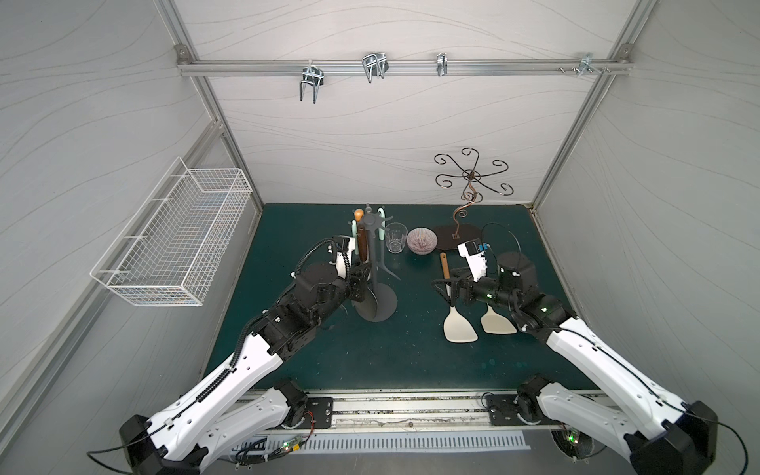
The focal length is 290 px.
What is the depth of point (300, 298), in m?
0.51
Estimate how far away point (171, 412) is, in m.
0.41
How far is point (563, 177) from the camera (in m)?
1.10
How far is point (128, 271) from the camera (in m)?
0.59
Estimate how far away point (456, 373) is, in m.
0.82
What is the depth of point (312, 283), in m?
0.49
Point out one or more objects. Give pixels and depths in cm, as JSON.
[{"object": "pink striped bowl", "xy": [422, 240], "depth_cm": 110.4}, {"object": "clear drinking glass", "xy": [396, 236], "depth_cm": 108.8}, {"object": "white vent strip", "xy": [307, 442], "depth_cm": 71.1}, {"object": "white wire basket", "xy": [170, 253], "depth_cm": 69.6}]
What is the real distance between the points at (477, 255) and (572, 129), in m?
0.68
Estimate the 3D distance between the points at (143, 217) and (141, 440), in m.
0.47
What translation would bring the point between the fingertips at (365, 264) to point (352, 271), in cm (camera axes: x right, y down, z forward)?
-2.3, 0.7, -8.6
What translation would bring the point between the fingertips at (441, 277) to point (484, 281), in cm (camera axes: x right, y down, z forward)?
8.0, -0.4, -9.2
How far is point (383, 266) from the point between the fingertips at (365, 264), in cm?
12.7
